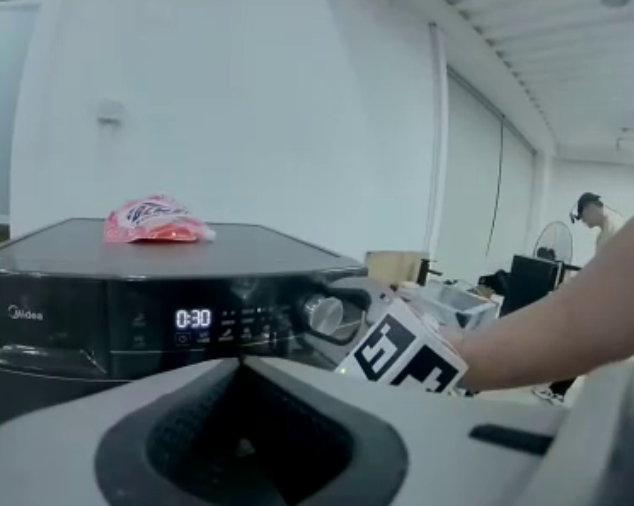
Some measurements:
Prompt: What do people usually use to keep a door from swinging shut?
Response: A doorstop.

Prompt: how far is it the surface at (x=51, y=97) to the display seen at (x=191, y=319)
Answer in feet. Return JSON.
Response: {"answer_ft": 3.4}

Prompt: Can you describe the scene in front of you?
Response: I'm facing a black Midea washing machine-style appliance with a control panel and a round knob, with a pink and red plastic packet lying on top. Someone's arm reaches in from the right, next to a cube-like piece with black and white marker patterns. Further back there is a person in a dark cap, a fan and some clutter in a white-walled room.

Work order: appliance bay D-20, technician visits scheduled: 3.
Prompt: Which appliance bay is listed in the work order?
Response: The work order lists appliance bay D-20.

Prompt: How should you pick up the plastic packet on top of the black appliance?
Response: Gently, without squeezing or tearing it.

